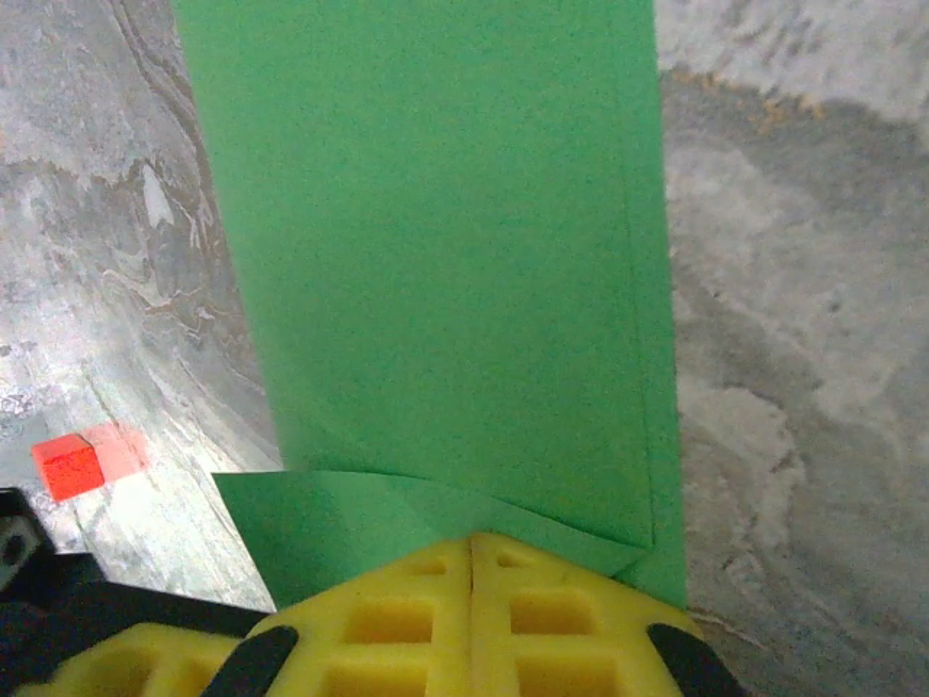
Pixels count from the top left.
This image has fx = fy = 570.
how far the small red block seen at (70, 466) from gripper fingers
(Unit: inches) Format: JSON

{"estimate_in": 15.5}

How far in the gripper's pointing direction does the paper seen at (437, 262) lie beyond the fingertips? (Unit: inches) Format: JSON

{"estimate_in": 0.4}

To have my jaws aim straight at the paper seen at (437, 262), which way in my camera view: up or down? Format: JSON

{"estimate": "up"}

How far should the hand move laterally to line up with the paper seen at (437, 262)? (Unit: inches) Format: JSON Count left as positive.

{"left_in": 0.2}

